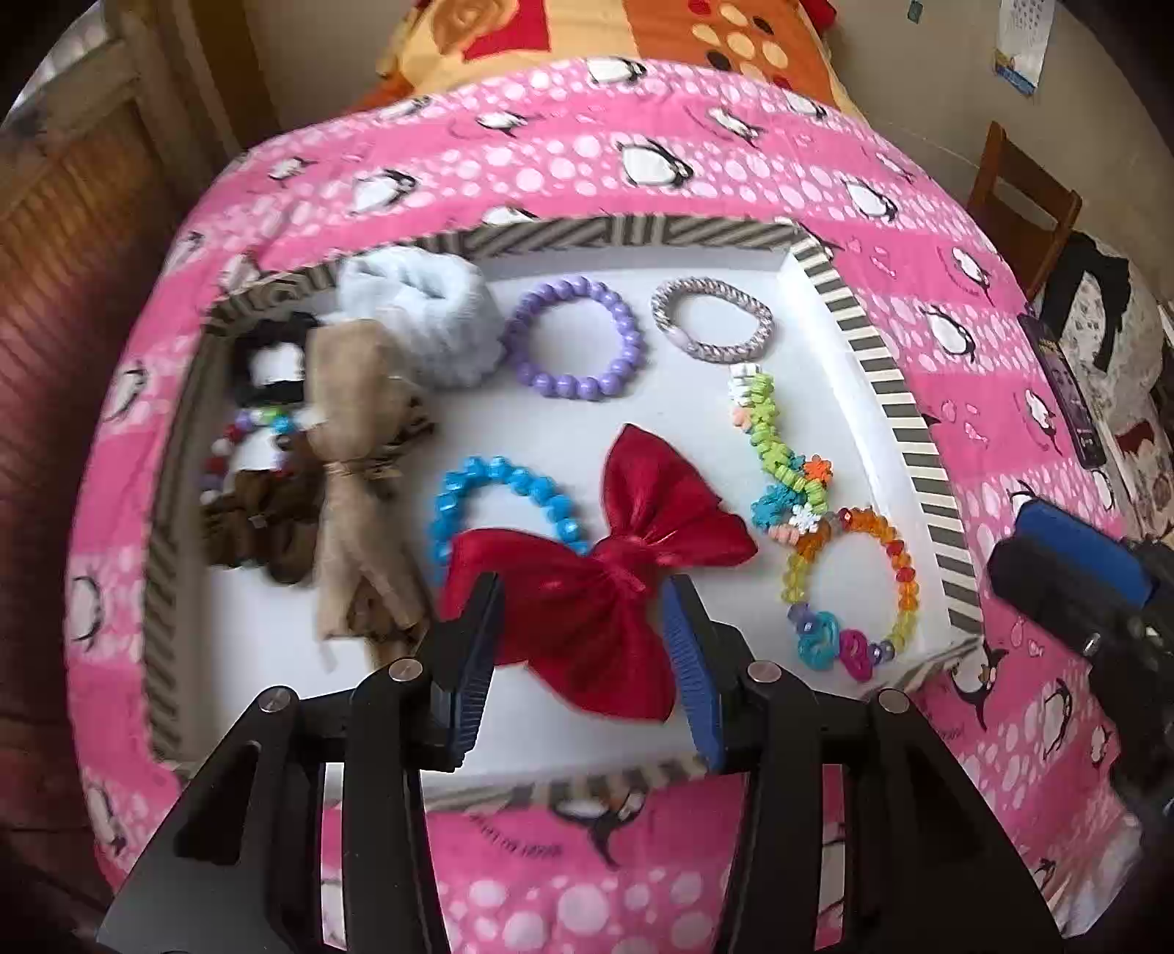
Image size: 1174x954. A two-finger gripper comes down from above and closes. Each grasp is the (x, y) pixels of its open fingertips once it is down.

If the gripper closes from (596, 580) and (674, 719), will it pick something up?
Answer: No

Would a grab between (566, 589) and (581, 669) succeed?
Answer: No

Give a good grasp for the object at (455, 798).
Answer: [[547, 737], [561, 811]]

